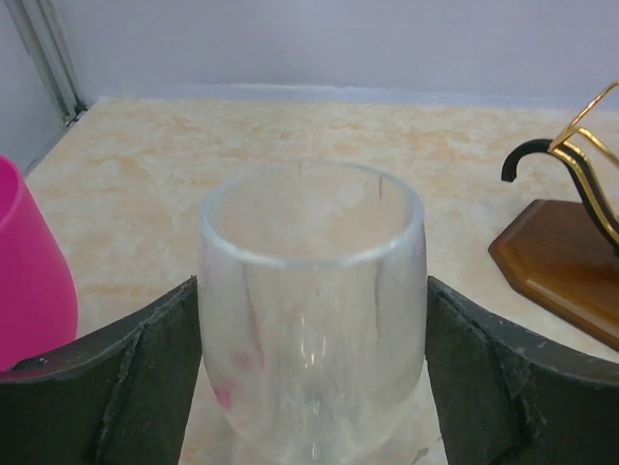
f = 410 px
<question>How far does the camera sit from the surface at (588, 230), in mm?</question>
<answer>I'd estimate 343 mm.</answer>
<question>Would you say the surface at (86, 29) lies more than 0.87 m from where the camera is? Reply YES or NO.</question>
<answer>NO</answer>
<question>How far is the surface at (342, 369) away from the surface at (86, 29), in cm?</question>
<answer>Around 58.7 cm, point to point.</answer>
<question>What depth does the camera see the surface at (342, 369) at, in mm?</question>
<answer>About 115 mm.</answer>
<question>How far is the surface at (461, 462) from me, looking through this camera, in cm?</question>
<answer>About 10.4 cm from the camera.</answer>
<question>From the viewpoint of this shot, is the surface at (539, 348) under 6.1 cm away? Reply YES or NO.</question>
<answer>NO</answer>
